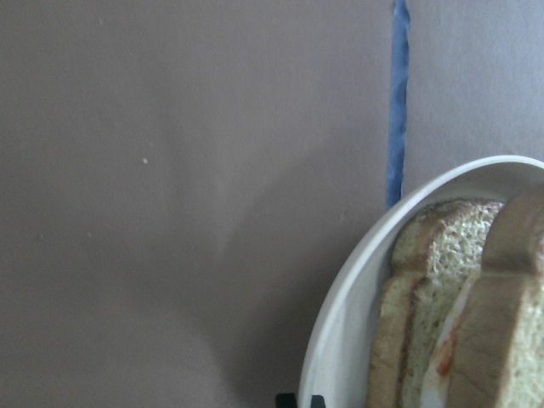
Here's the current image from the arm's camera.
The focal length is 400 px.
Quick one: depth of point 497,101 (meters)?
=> around 0.217 meters
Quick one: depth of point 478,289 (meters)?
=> around 0.146 meters
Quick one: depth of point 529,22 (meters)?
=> around 0.219 meters
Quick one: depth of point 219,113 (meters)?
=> around 0.170 meters
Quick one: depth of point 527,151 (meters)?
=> around 0.227 meters
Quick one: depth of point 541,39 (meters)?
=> around 0.223 meters
